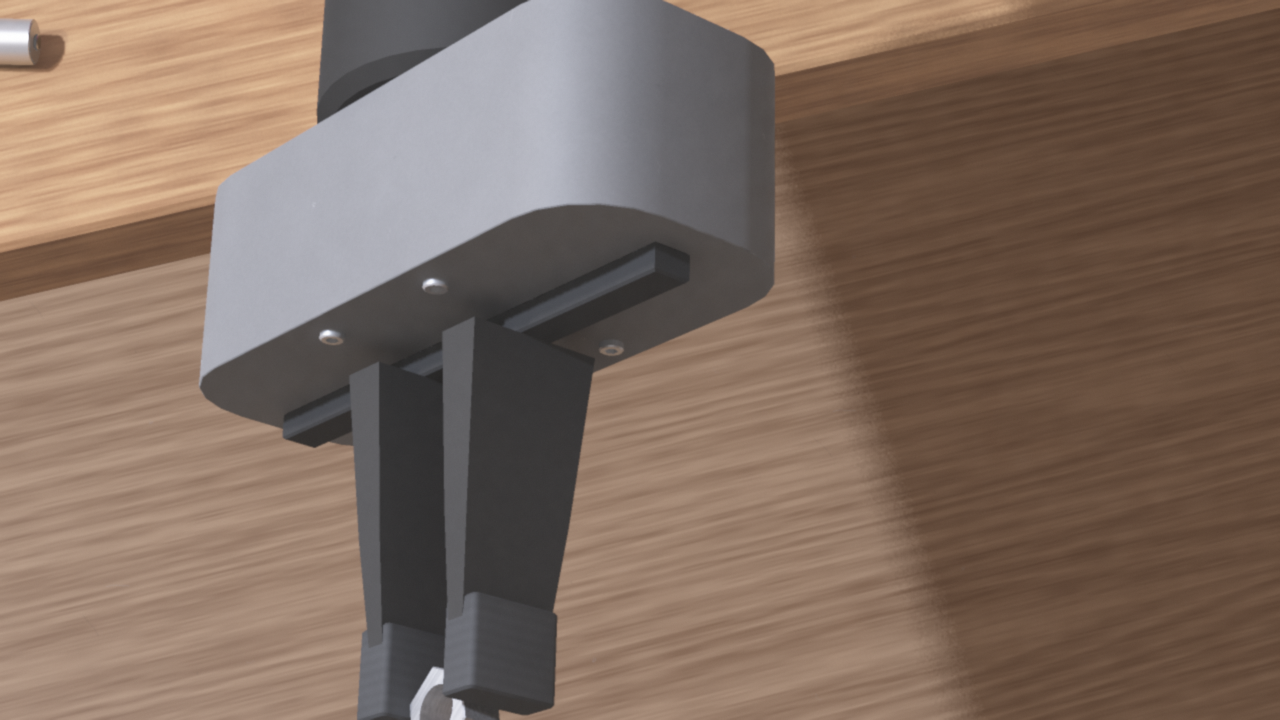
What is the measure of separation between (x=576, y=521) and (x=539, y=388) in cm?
121.5

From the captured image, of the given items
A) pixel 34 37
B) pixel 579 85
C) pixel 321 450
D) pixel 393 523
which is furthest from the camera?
pixel 321 450

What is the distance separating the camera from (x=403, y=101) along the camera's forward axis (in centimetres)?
53.4

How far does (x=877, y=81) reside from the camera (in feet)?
2.87

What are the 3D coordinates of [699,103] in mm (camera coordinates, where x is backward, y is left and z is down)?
(-508, -11, -47)

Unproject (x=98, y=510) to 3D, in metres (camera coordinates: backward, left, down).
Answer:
(-1.753, 0.344, 0.096)

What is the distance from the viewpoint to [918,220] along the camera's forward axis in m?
1.84

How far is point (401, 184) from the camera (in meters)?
0.53

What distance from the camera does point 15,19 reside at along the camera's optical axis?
2.816 ft

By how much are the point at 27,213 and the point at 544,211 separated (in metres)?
0.39

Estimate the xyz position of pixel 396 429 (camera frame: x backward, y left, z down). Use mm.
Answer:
(-541, 48, 14)

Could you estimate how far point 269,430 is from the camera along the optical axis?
177.8 cm

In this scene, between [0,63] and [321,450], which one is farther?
[321,450]

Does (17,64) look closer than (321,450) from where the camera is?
Yes

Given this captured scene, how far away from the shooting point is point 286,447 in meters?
1.77

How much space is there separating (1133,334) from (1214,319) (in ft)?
0.18

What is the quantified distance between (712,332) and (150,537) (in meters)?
0.38

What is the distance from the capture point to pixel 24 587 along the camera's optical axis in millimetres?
1727

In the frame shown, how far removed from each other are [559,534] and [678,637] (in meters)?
1.18

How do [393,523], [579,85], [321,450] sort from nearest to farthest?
[579,85], [393,523], [321,450]

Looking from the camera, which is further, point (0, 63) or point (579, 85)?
point (0, 63)

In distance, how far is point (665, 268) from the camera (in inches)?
19.75
